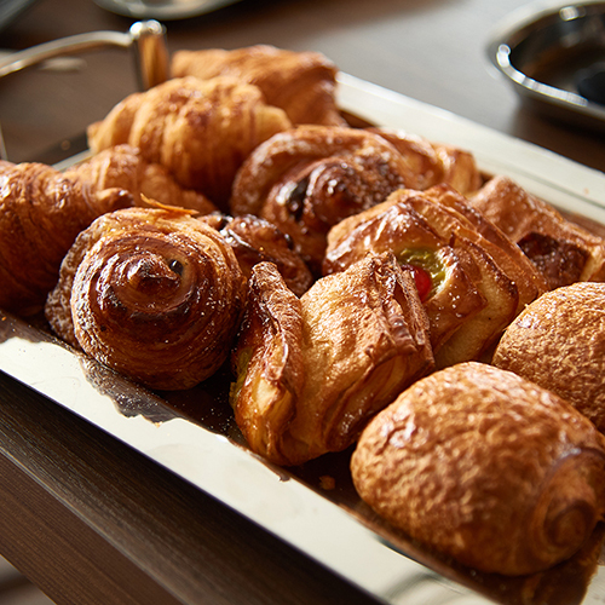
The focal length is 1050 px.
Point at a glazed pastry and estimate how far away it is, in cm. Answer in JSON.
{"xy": [444, 265], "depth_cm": 41.9}
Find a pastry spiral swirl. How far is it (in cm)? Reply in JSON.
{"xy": [150, 295], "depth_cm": 40.3}
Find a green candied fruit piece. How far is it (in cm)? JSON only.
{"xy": [425, 264], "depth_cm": 42.5}
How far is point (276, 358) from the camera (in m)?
0.39
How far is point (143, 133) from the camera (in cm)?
54.2
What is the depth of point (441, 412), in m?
0.36
